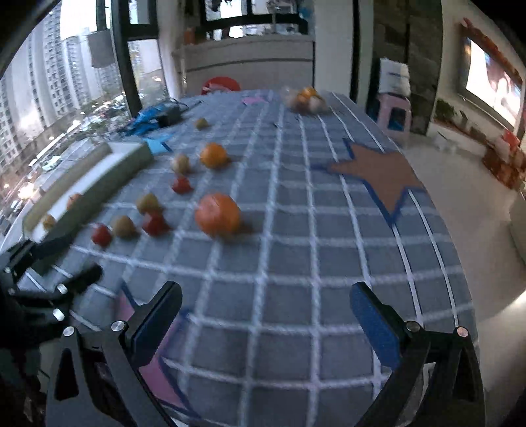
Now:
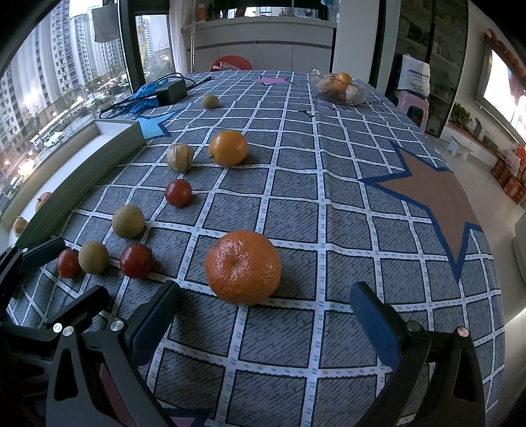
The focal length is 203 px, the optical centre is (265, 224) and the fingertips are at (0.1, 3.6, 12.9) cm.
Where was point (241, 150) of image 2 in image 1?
[223, 157]
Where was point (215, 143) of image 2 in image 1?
[204, 154]
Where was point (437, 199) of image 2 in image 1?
[376, 173]
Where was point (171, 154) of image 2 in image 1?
[174, 163]
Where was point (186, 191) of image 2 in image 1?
[187, 184]
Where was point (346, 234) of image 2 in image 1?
[289, 201]
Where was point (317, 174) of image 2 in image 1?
[274, 169]
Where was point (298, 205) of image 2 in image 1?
[258, 188]
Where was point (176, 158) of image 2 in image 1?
[179, 166]
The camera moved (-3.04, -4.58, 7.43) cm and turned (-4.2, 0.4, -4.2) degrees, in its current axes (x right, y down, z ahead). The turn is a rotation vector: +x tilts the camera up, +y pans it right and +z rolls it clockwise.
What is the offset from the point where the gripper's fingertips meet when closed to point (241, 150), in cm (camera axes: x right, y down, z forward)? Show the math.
Same point in image 1: (223, 157)
Lens distortion: too large to triangulate
Estimated depth ≈ 16.9 cm
Right of the camera ≈ -2.0 cm
Down from the camera ≈ -6.5 cm
Offset = (right, down, depth) - fingertips = (-2.0, -6.5, 16.9) - (0.1, 3.6, 12.9) = (-2.1, -10.1, 4.0) cm
Is that point where the fingertips would close? no
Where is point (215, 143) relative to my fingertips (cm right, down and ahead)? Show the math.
Same point in image 1: (204, 154)
Lens distortion: too large to triangulate
Estimated depth ≈ 16.5 cm
Right of the camera ≈ -4.3 cm
Down from the camera ≈ -7.1 cm
Offset = (right, down, depth) - fingertips = (-4.3, -7.1, 16.5) - (0.1, 3.6, 12.9) = (-4.4, -10.7, 3.6) cm
Is that point where the fingertips would close? no
